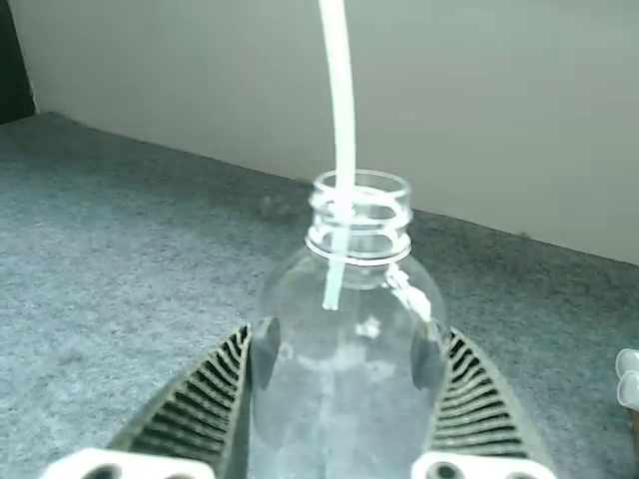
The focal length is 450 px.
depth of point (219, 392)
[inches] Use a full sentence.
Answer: The distance from the camera to point (219, 392) is 4.0 inches.
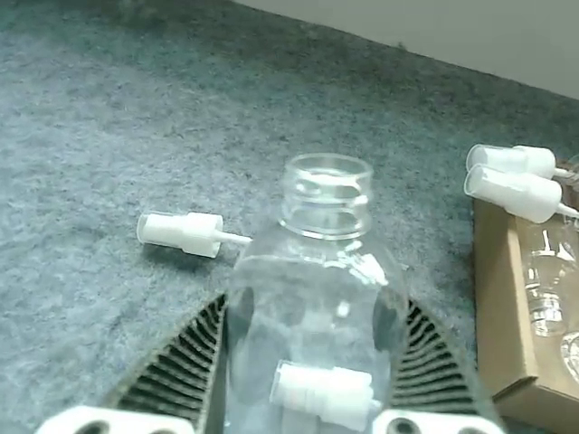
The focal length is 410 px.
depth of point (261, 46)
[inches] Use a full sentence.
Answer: The distance from the camera to point (261, 46) is 15.0 inches.
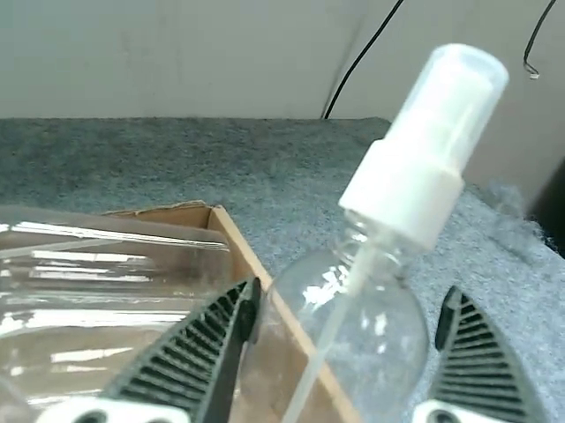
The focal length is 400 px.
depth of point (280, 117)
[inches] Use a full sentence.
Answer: The distance from the camera to point (280, 117) is 16.1 inches.
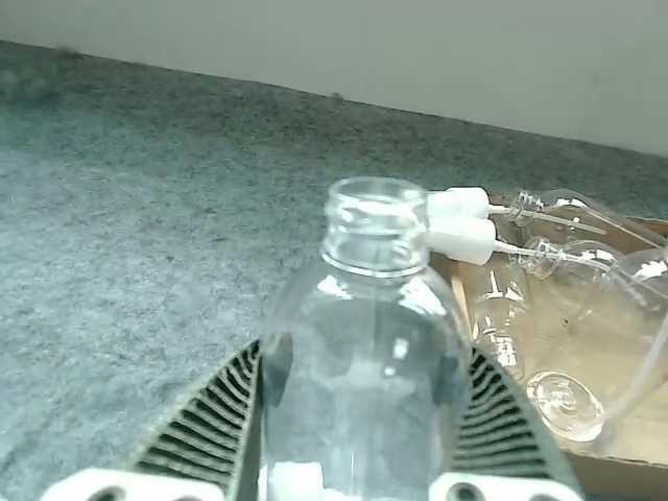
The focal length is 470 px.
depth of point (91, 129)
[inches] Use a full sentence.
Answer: The distance from the camera to point (91, 129) is 13.8 inches.
